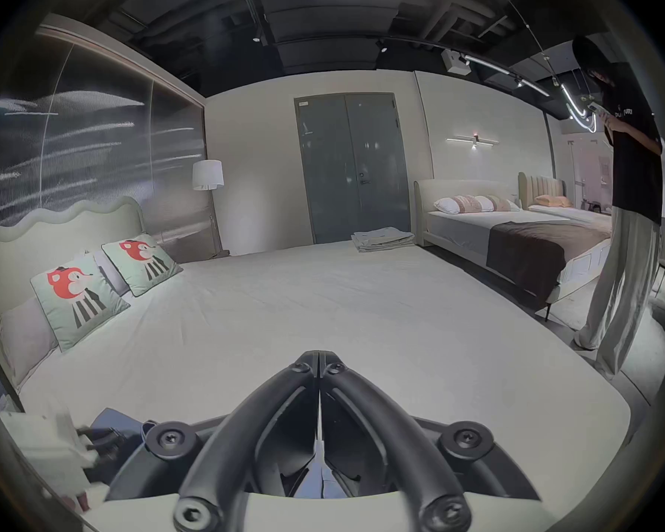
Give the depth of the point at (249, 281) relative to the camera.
approx. 82.4 cm

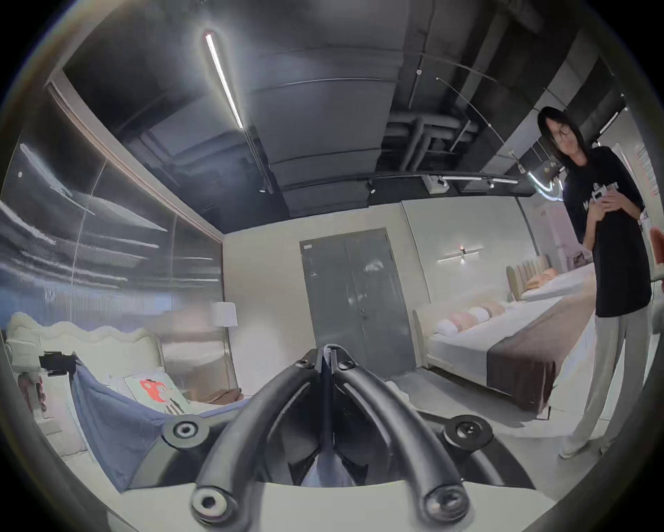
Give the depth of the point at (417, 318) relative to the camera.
approx. 265.7 cm

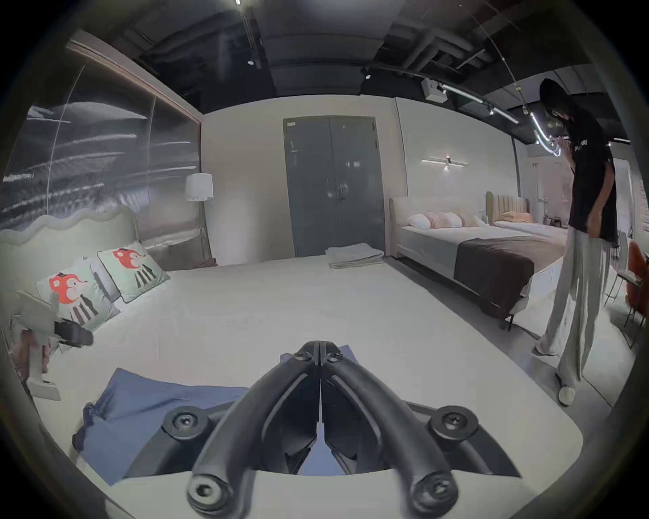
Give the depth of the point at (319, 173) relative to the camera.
approx. 265.3 cm

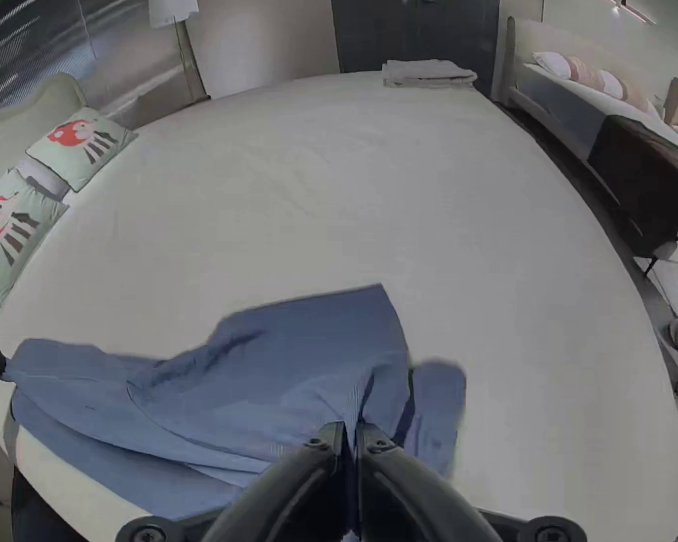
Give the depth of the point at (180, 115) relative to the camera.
approx. 105.3 cm

